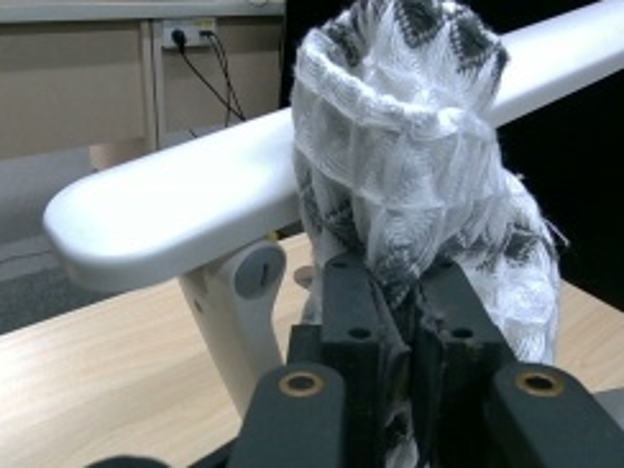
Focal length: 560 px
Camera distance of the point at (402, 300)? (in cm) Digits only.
9.9

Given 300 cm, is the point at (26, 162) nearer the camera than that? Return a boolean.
true

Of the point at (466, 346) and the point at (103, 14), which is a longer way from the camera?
point at (103, 14)

